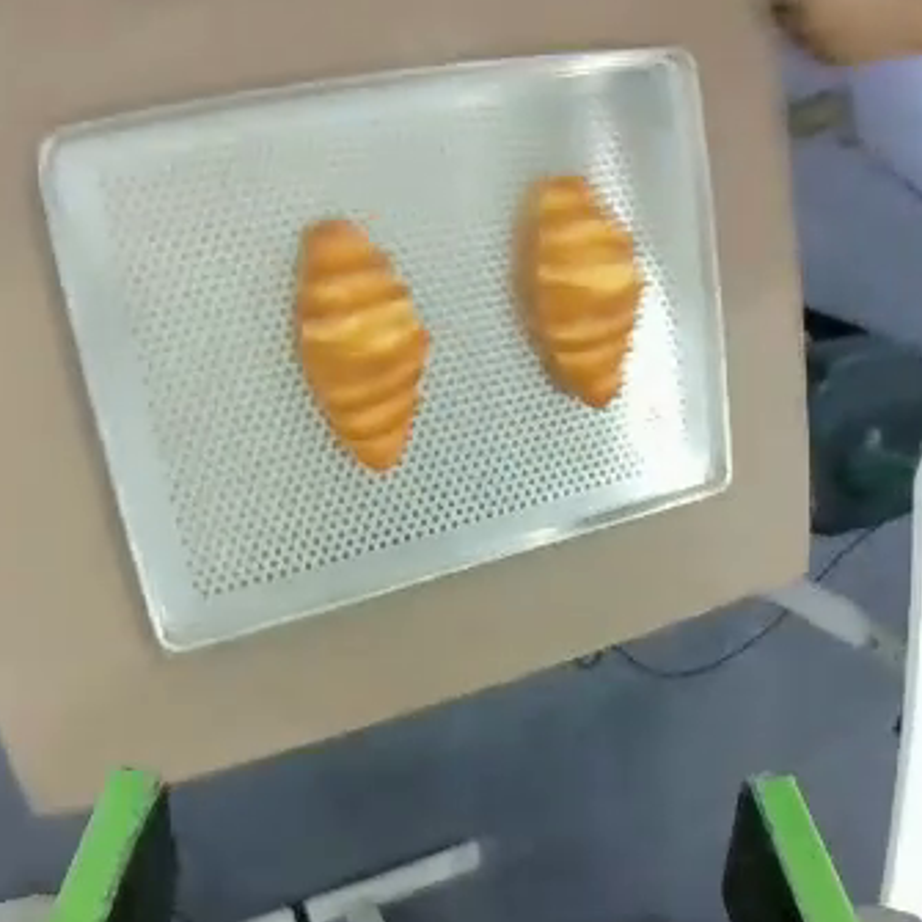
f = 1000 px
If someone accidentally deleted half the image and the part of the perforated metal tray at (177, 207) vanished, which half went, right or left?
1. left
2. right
1. left
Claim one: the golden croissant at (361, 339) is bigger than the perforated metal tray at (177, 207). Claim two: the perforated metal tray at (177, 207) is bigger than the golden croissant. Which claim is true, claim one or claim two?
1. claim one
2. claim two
2. claim two
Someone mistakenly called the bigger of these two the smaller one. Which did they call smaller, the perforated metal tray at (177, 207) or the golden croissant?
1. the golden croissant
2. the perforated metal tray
2. the perforated metal tray
